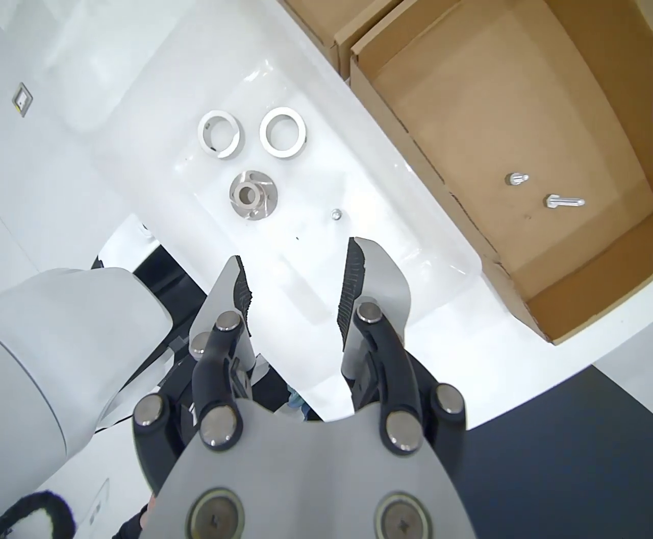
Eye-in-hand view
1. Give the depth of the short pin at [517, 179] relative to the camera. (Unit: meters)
Around 0.23 meters.
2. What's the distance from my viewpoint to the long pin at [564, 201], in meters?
Around 0.23 meters.
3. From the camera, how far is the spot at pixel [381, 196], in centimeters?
Around 27 centimeters.
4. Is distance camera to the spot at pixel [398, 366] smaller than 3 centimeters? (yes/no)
No.
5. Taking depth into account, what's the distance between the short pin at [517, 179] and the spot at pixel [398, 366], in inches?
Around 11 inches.
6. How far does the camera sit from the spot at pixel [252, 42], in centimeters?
Around 25 centimeters.
